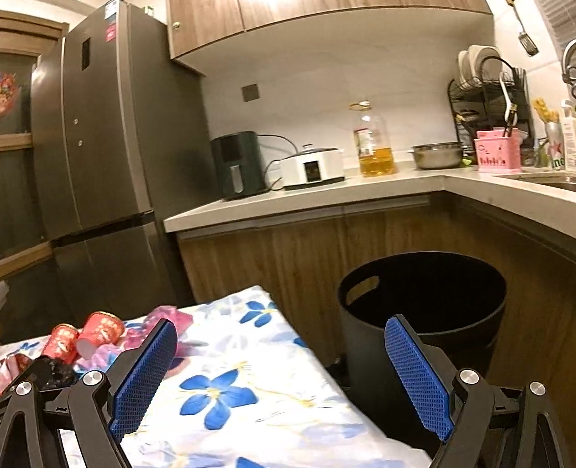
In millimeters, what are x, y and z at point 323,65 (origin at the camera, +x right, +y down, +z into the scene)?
(188, -868, 1238)

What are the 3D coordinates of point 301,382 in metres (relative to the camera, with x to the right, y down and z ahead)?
(0.017, 0.175, 0.295)

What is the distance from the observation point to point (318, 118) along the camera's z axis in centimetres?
131.2

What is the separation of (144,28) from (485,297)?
1425mm

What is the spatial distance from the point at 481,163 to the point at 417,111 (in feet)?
2.101

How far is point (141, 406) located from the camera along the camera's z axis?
0.238ft

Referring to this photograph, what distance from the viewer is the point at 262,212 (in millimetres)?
894

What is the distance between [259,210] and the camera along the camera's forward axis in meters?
0.893

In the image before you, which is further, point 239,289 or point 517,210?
point 239,289

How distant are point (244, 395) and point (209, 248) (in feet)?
2.453

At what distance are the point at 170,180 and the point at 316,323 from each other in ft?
2.592

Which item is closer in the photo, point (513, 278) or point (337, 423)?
point (337, 423)

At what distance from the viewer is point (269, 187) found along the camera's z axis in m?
1.354

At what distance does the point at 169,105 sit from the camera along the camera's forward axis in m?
1.045

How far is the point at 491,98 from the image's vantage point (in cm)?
88.0

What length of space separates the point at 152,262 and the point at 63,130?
716 mm

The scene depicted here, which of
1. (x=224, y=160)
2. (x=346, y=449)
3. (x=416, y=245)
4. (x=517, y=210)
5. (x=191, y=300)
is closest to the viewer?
(x=346, y=449)

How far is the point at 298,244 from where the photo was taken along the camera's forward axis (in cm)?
91.0

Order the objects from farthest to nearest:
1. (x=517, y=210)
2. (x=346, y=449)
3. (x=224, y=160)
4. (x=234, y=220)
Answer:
(x=224, y=160)
(x=234, y=220)
(x=517, y=210)
(x=346, y=449)

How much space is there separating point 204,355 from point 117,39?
1086mm

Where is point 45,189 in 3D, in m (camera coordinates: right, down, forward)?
(-1.132, -0.226, 0.919)

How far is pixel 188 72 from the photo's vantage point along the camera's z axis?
120.9 centimetres
